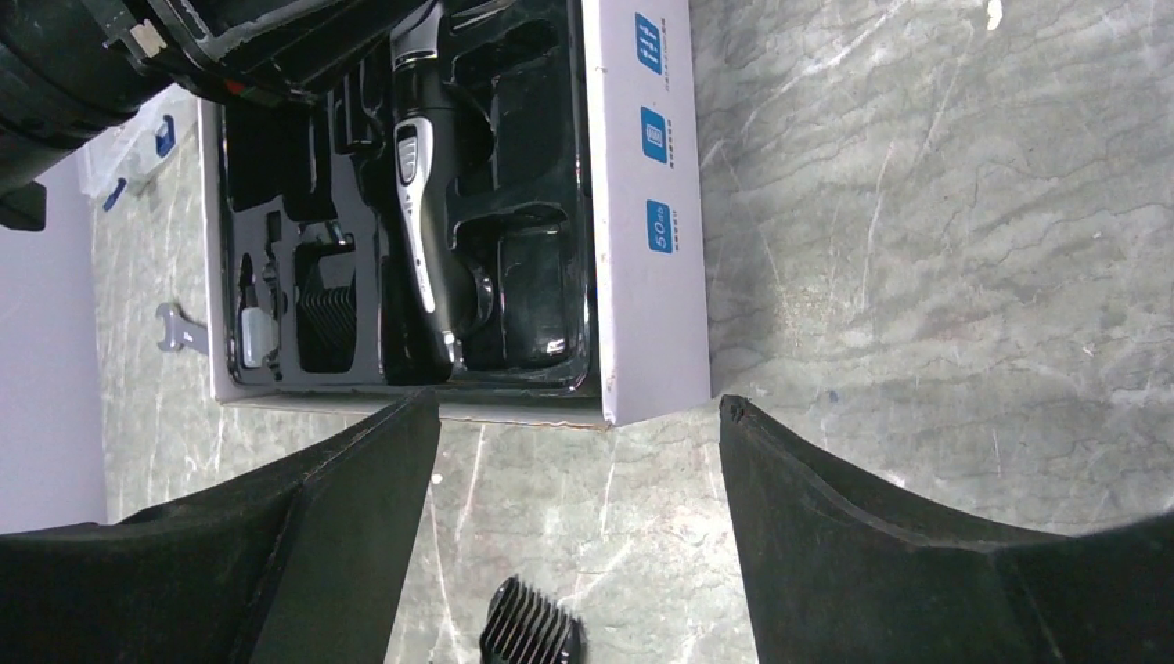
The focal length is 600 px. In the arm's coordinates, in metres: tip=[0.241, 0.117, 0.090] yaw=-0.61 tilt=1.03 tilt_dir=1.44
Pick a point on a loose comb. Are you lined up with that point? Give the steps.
Loose comb: at (530, 635)
Where the gripper would land if lowered vertically: (633, 395)
Gap right in the image: about -0.090 m
Gap up in the image: about -0.117 m
Image right, in the arm's axes = (cos(yaw), sin(yaw)) = (cos(-0.61), sin(-0.61)) = (0.820, -0.573)
Image up, in the arm's axes = (-sin(yaw), cos(yaw)) = (0.573, 0.820)
Move = gap right * image right + gap up * image up = -0.090 * (0.820, -0.573) + (-0.117) * (0.573, 0.820) = (-0.141, -0.044) m
New position = tip + move = (0.241, 0.117) + (-0.141, -0.044) = (0.100, 0.073) m
Distance to move = sqrt((-0.141)^2 + (-0.044)^2) = 0.148 m
Lined up (within 0.02 m)? 0.148 >= 0.02, so no
